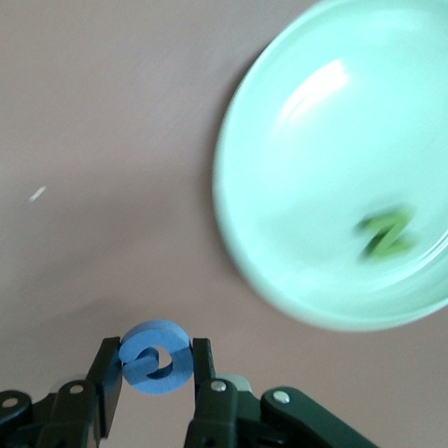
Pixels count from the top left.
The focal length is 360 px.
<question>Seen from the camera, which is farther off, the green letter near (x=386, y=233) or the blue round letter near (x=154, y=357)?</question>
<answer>the green letter</answer>
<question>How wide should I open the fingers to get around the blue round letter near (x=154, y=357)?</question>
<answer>around 2.9 centimetres</answer>
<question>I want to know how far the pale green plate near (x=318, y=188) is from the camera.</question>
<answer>around 23.2 centimetres</answer>
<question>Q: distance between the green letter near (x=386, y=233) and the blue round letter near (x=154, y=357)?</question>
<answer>around 17.8 centimetres</answer>
